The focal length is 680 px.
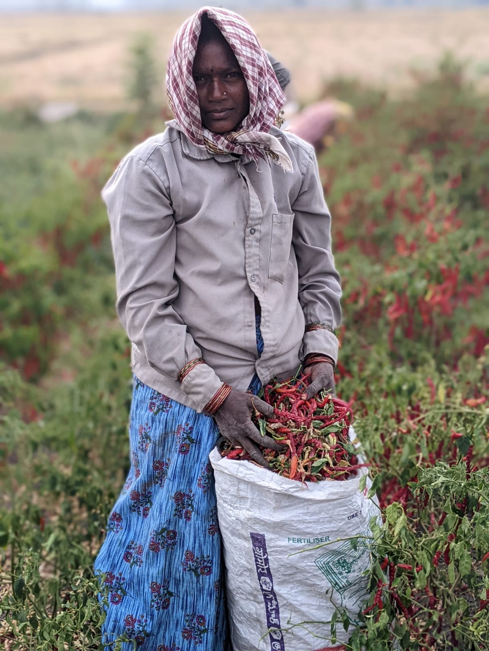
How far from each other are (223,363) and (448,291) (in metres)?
1.92

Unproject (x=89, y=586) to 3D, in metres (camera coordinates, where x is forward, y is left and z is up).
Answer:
(1.95, 0.45, -0.76)

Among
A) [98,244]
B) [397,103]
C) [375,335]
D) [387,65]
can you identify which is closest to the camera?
[375,335]

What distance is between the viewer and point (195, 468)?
6.21 ft

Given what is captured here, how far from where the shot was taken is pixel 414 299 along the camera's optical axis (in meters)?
3.39

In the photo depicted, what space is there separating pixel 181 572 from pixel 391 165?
17.5 ft

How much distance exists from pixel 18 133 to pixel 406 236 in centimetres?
1574

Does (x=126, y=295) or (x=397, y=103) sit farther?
(x=397, y=103)

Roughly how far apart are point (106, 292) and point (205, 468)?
2.89m

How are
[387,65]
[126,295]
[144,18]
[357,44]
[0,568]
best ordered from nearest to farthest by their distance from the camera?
[126,295]
[0,568]
[387,65]
[357,44]
[144,18]

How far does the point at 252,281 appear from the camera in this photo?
1.86m

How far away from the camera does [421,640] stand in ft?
6.68

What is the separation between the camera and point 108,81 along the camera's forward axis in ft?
113

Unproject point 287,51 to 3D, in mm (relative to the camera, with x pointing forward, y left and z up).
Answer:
(38406, -2467, 15604)

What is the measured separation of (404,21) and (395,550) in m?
51.1

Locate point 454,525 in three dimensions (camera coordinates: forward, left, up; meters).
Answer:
(1.74, -0.54, -0.52)

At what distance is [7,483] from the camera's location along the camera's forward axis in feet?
10.3

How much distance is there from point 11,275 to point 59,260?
5.82 feet

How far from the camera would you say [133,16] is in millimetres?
59969

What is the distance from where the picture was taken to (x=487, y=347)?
266cm

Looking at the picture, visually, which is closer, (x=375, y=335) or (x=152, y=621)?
(x=152, y=621)

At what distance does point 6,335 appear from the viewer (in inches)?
170
